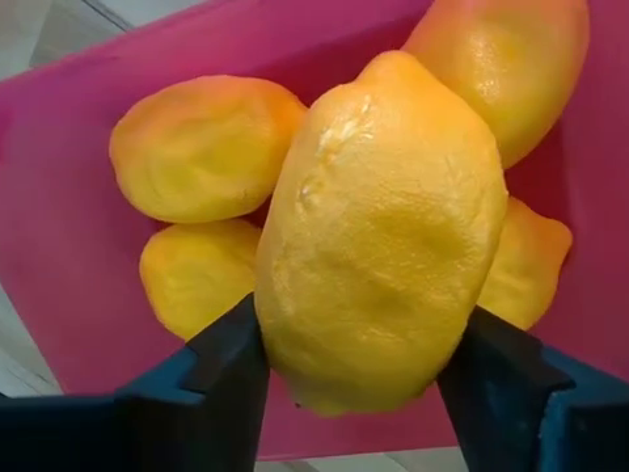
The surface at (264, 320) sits 8.2 centimeters from the camera.
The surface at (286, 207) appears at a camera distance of 7.3 centimeters.
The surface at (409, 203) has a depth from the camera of 6.8 centimeters.
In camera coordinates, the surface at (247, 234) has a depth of 14.0 centimeters.
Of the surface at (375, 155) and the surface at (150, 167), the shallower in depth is the surface at (375, 155).
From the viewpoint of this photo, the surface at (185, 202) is 13.0 centimeters away.
